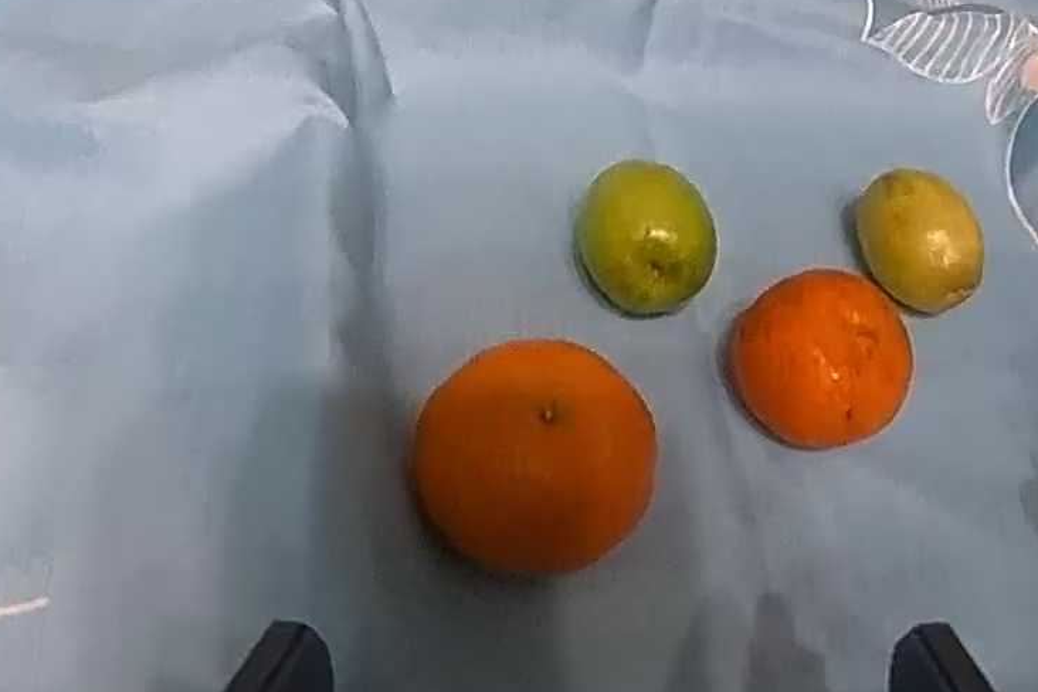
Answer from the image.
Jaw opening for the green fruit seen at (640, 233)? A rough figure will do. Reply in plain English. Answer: About 4 centimeters across.
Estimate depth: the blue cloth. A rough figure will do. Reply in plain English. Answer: Looks like 17 centimeters.
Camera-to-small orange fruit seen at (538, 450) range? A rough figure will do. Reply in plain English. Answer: Depth: 15 centimeters.
